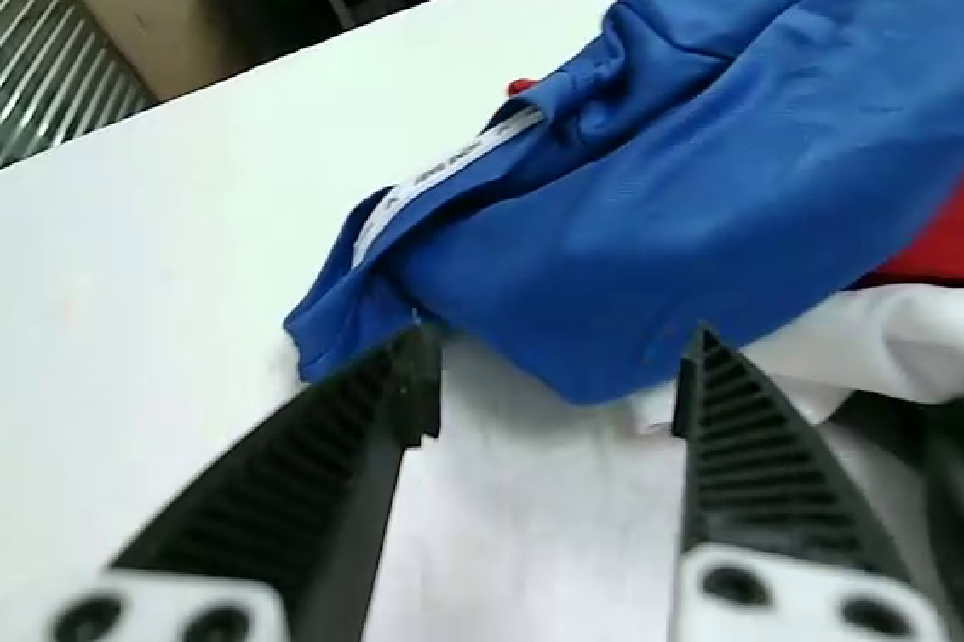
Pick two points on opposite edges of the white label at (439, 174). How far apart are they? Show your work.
True size ≈ 7.6 cm
Endpoints: (355, 242), (524, 108)
Apparent size = √((524 − 355)² + (242 − 108)²) = 216 px
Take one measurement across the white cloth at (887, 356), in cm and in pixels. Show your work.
True size ≈ 2.5 cm
Endpoints: (876, 288), (894, 396)
Apparent size = √((894 − 876)² + (396 − 288)²) = 109 px
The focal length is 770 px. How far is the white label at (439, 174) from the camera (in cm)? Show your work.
Distance = focal length × true size ÷ apparent size = 770 × 7.6 ÷ 216 = 27.1 cm
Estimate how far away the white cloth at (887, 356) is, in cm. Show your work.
Distance = focal length × true size ÷ apparent size = 770 × 2.5 ÷ 109 = 17.7 cm
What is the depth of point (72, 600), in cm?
7.3
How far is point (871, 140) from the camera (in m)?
0.17
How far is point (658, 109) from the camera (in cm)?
23.7
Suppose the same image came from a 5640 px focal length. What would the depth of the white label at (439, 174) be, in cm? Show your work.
Distance = focal length × true size ÷ apparent size = 5640 × 7.6 ÷ 216 = 198.4 cm
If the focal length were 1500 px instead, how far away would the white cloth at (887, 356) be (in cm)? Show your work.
Distance = focal length × true size ÷ apparent size = 1500 × 2.5 ÷ 109 = 34.4 cm
